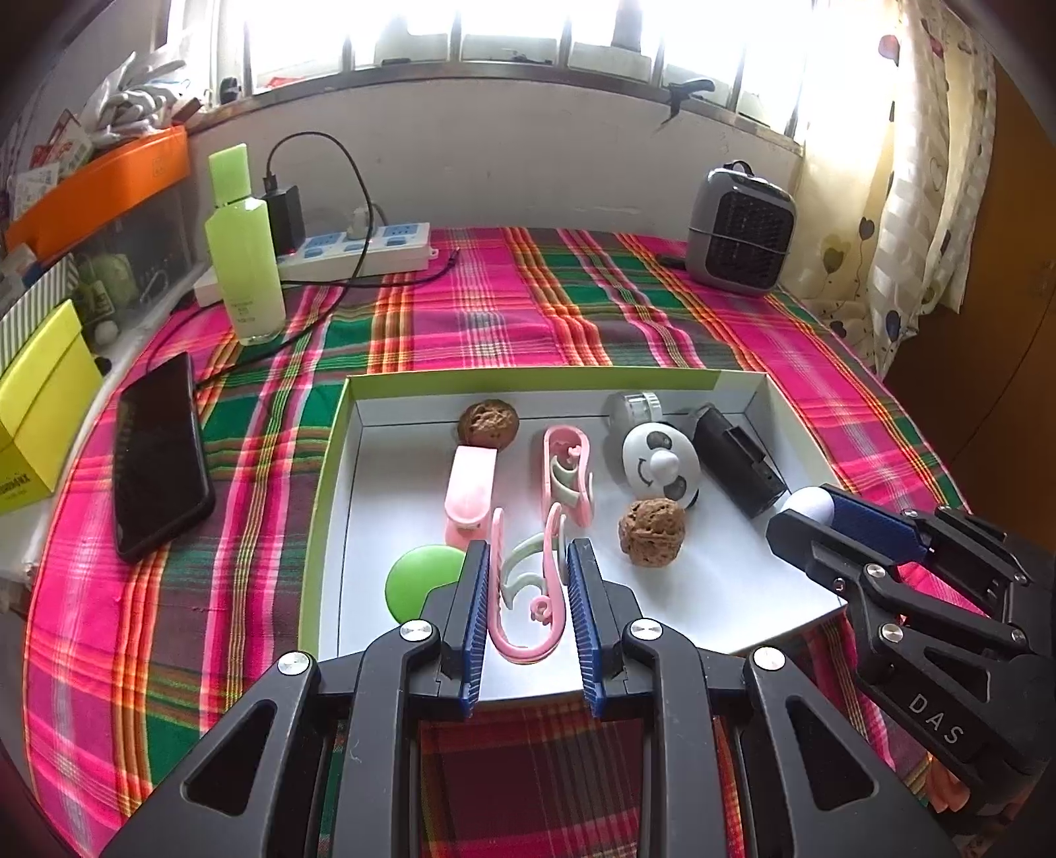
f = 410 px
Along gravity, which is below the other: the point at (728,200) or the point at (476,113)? point at (728,200)
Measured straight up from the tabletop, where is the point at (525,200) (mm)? 15
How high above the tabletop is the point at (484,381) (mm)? 29
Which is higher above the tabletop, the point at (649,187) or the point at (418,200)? point at (649,187)
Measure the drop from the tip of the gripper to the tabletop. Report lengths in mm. 35
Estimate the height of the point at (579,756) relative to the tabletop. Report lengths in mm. 0
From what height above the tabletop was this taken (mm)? 156
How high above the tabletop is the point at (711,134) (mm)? 166
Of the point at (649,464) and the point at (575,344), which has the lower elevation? point at (575,344)
